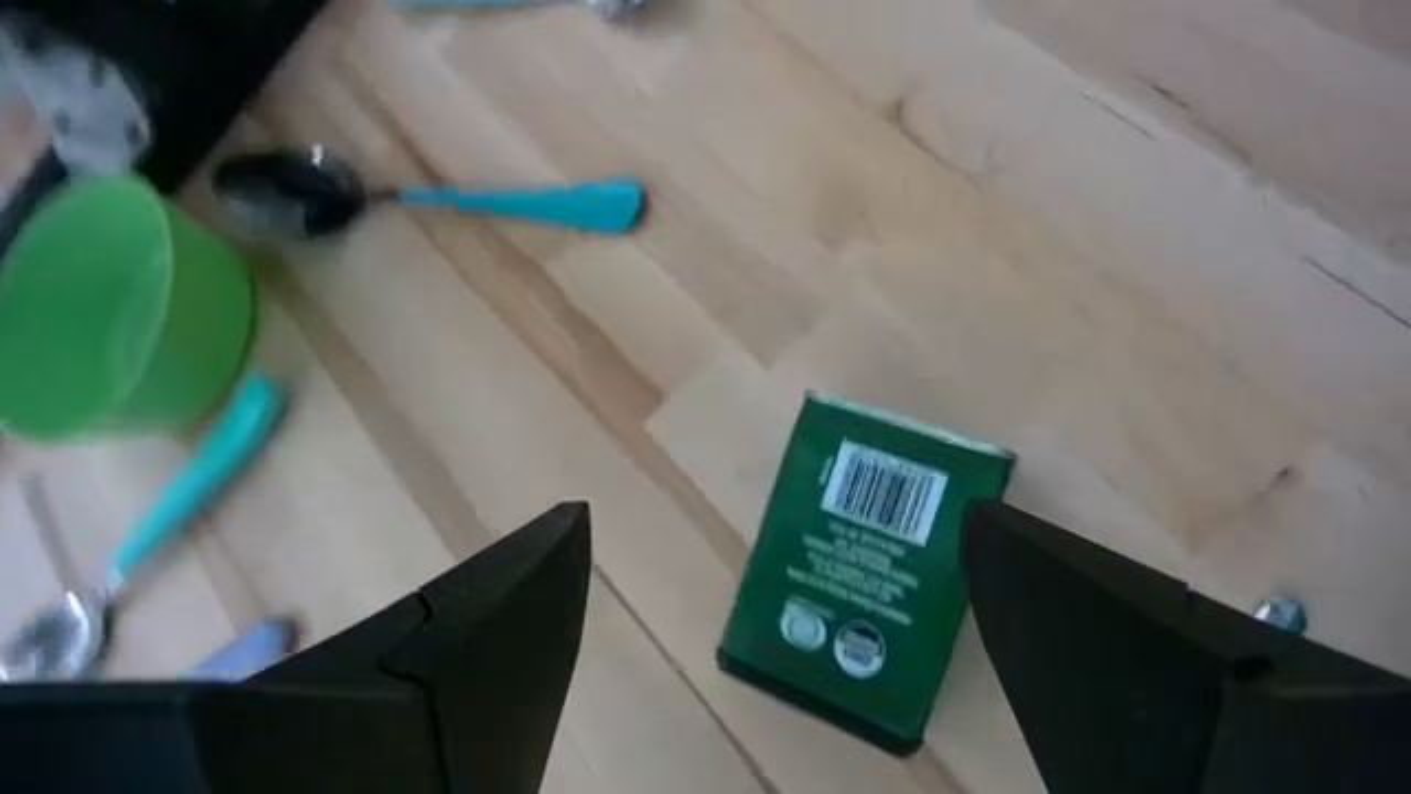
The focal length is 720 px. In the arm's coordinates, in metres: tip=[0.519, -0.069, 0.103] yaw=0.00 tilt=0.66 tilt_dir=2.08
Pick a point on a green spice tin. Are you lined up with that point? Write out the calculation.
Green spice tin: pixel (867, 567)
Spot straight below the gripper: (866, 541)
Gap right in the image ≈ 0.000 m
Gap up in the image ≈ -0.006 m
Image right, in the arm's axes = (cos(yaw), sin(yaw)) = (cos(0.00), sin(0.00)) = (1.000, 0.000)
Image up, in the arm's axes = (-sin(yaw), cos(yaw)) = (0.000, 1.000)
Move = gap right * image right + gap up * image up = 0.000 * (1.000, 0.000) + (-0.006) * (0.000, 1.000) = (0.000, -0.006) m
Goal = tip + move = (0.519, -0.069) + (0.000, -0.006) = (0.519, -0.075) m
Distance to move = sqrt(0.000^2 + (-0.006)^2) = 0.006 m
Lined up (within 0.02 m)? 0.006 < 0.02, so yes
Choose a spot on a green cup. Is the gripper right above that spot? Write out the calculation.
Green cup: pixel (93, 309)
Spot straight below the gripper: (866, 541)
Gap right in the image ≈ -0.354 m
Gap up in the image ≈ 0.111 m
Image right, in the arm's axes = (cos(yaw), sin(yaw)) = (cos(0.00), sin(0.00)) = (1.000, 0.000)
Image up, in the arm's axes = (-sin(yaw), cos(yaw)) = (0.000, 1.000)
Move = gap right * image right + gap up * image up = -0.354 * (1.000, 0.000) + 0.111 * (0.000, 1.000) = (-0.354, 0.111) m
Goal = tip + move = (0.519, -0.069) + (-0.354, 0.111) = (0.165, 0.042) m
Distance to move = sqrt((-0.354)^2 + 0.111^2) = 0.371 m
Lined up (within 0.02 m)? 0.371 >= 0.02, so no
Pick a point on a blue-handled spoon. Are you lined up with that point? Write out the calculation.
Blue-handled spoon: pixel (442, 199)
Spot straight below the gripper: (866, 541)
Gap right in the image ≈ -0.170 m
Gap up in the image ≈ 0.142 m
Image right, in the arm's axes = (cos(yaw), sin(yaw)) = (cos(0.00), sin(0.00)) = (1.000, 0.000)
Image up, in the arm's axes = (-sin(yaw), cos(yaw)) = (0.000, 1.000)
Move = gap right * image right + gap up * image up = -0.170 * (1.000, 0.000) + 0.142 * (0.000, 1.000) = (-0.170, 0.142) m
Goal = tip + move = (0.519, -0.069) + (-0.170, 0.142) = (0.349, 0.073) m
Distance to move = sqrt((-0.170)^2 + 0.142^2) = 0.222 m
Lined up (within 0.02 m)? 0.222 >= 0.02, so no
